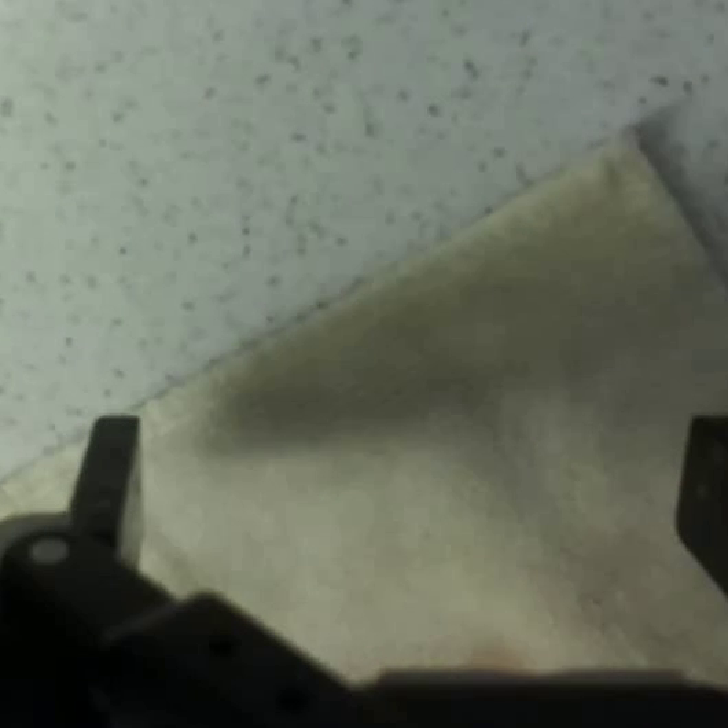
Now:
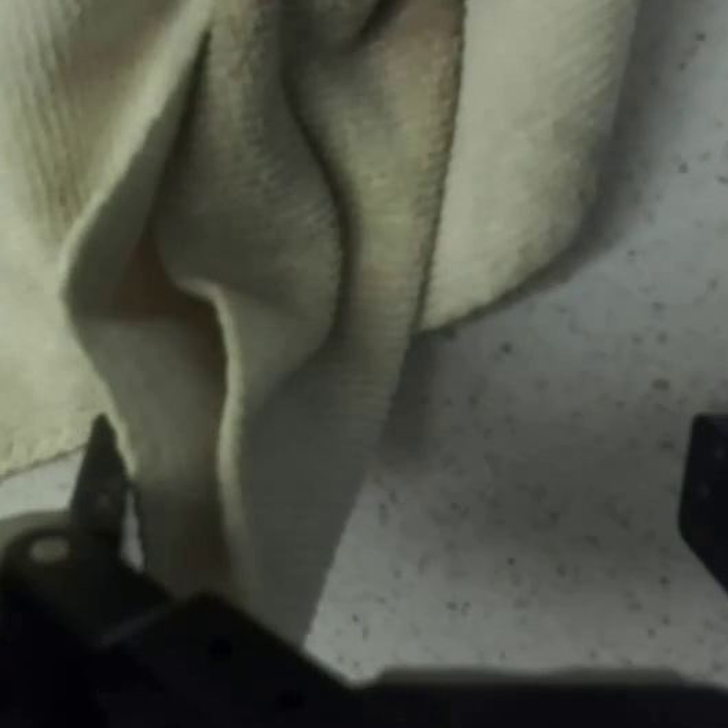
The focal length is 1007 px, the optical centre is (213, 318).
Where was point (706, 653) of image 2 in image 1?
out of view
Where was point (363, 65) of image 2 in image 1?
out of view
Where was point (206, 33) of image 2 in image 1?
out of view
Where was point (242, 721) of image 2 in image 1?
on the gripper
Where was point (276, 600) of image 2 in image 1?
out of view
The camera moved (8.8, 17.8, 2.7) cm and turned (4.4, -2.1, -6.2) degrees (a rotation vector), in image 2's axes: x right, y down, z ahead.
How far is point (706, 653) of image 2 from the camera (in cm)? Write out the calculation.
Same point in image 1: out of view, so can't triangulate
Estimated depth ≈ 17.4 cm
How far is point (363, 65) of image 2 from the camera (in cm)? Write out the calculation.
Same point in image 1: out of view, so can't triangulate
Estimated depth ≈ 14.6 cm
